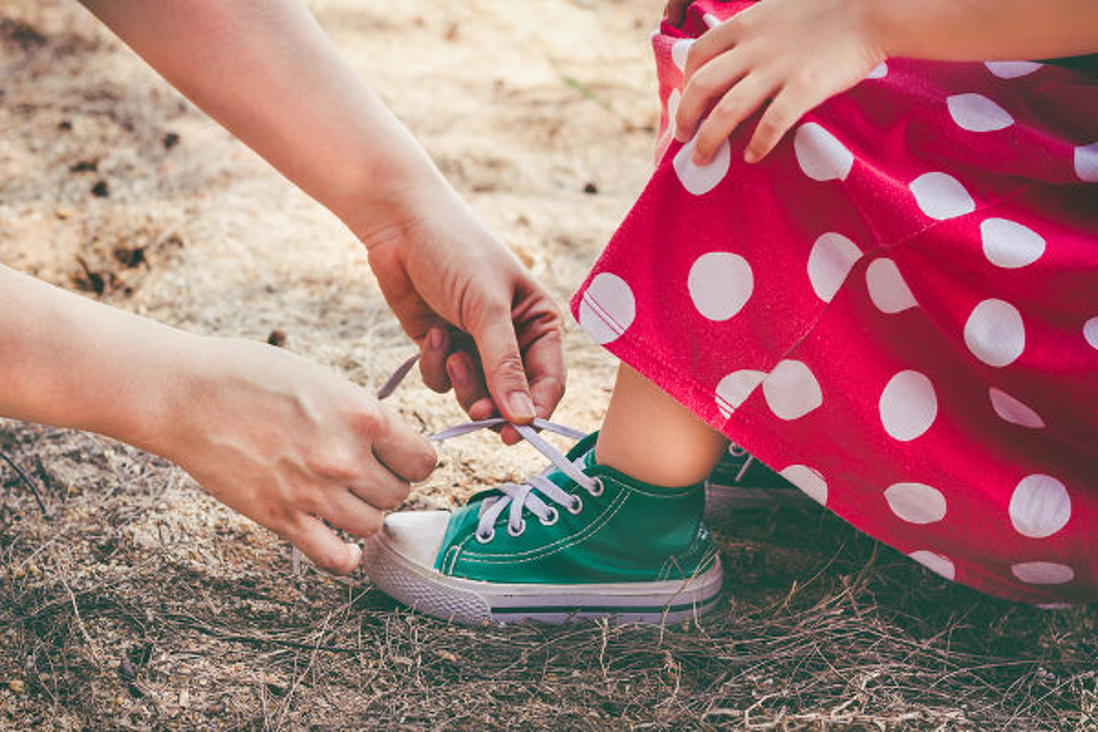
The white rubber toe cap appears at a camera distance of 73.2 centimeters.
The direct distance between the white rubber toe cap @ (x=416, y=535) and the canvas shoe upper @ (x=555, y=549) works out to 7.2 centimeters.
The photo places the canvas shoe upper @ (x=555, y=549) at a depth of 72.6 centimeters.
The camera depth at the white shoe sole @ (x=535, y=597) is 72.3 centimeters.
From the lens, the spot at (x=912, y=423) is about 65.2 centimeters away.
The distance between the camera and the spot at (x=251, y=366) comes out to 62.4 centimeters.
